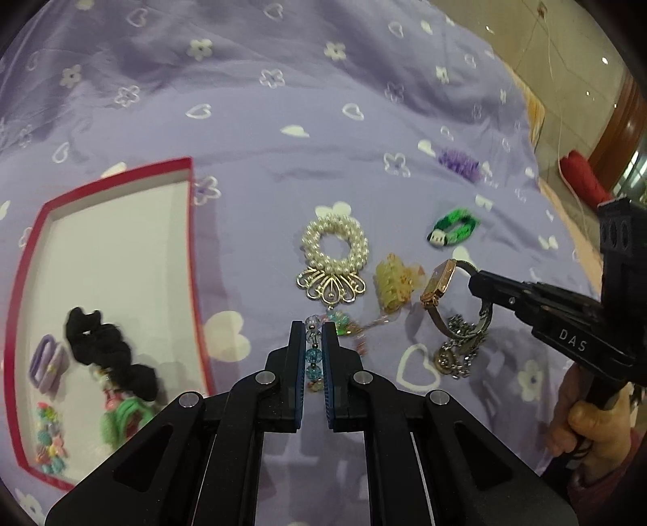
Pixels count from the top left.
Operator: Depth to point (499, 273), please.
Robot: Roughly 24 cm.
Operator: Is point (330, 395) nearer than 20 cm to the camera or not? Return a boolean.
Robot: True
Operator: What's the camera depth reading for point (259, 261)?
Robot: Roughly 20 cm.
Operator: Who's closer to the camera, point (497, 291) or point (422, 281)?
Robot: Point (497, 291).
